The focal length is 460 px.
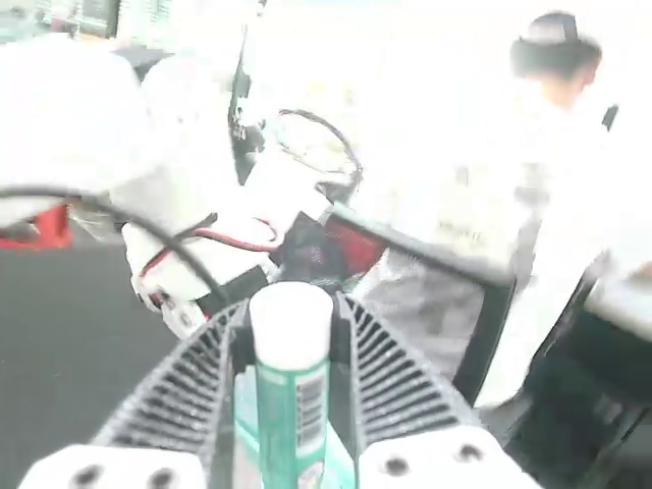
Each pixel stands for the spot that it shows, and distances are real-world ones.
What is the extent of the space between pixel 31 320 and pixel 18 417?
14.5 centimetres

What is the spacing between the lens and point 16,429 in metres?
0.363

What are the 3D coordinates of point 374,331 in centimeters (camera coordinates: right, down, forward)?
(1.3, 2.1, 10.7)

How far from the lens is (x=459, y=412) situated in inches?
3.27

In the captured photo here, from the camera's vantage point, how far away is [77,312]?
0.533 m

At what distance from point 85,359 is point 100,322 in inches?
2.74

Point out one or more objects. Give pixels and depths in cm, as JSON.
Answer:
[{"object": "green glue stick", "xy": [292, 387], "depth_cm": 12.1}]

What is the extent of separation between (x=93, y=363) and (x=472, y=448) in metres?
0.467

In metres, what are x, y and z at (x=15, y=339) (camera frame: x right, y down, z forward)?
(-0.300, 0.099, 0.458)

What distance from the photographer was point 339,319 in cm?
11.6

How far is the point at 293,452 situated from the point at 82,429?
331 mm

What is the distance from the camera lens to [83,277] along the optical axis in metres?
0.606

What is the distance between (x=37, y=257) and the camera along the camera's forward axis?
2.023 feet

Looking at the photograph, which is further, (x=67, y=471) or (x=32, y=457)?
(x=32, y=457)

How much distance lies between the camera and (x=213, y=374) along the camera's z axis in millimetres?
96

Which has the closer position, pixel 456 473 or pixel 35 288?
pixel 456 473

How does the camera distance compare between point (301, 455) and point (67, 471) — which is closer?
point (67, 471)

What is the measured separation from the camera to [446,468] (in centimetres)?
7.2
